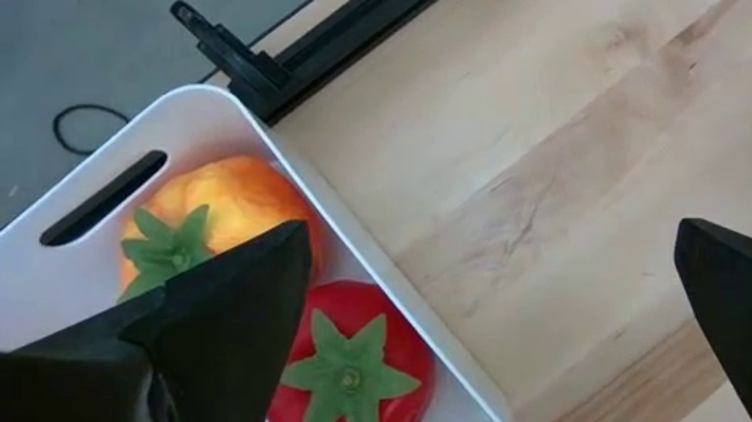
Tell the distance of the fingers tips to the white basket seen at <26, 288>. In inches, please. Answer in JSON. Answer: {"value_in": 7.8}
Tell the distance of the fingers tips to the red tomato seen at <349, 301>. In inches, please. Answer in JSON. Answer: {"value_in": 3.6}
